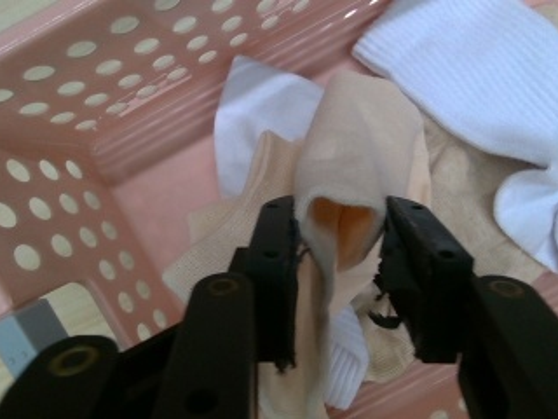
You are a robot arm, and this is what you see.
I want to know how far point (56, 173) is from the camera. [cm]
approximately 15.8 centimeters

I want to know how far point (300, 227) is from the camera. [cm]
approximately 9.5 centimeters

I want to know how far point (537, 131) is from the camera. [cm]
approximately 15.7 centimeters

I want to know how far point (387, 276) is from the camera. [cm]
approximately 8.3 centimeters

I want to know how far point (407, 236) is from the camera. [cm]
approximately 8.8 centimeters

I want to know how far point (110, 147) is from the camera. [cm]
approximately 18.6 centimeters

